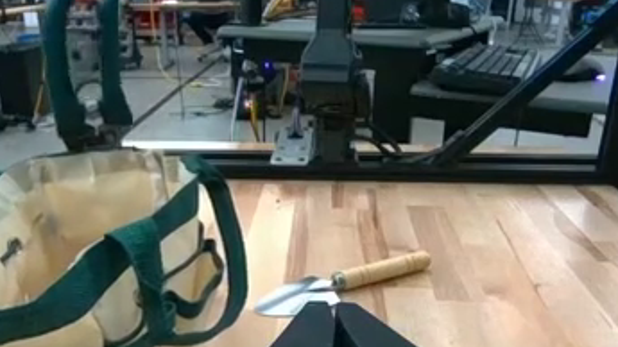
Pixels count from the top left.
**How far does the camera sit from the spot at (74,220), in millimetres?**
Approx. 323 millimetres.

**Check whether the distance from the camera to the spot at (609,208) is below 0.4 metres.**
No.

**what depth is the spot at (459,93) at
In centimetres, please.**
Approx. 147.2 centimetres.

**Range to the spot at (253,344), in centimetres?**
Approx. 42.6 centimetres.

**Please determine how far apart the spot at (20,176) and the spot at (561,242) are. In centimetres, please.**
Approx. 51.0 centimetres.

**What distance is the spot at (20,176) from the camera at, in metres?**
Approx. 0.315 metres.

